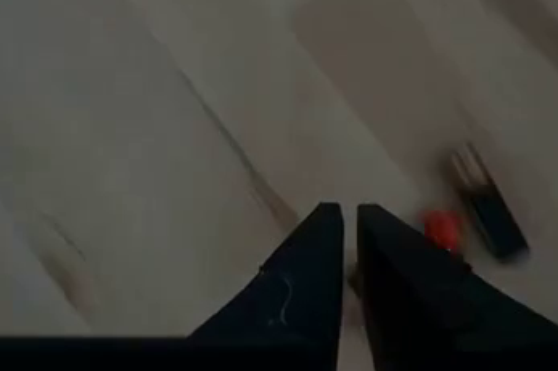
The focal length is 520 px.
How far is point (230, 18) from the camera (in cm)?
22.1
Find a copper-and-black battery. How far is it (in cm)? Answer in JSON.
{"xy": [480, 193], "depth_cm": 20.3}
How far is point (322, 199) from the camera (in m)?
0.212
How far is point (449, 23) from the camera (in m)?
0.219
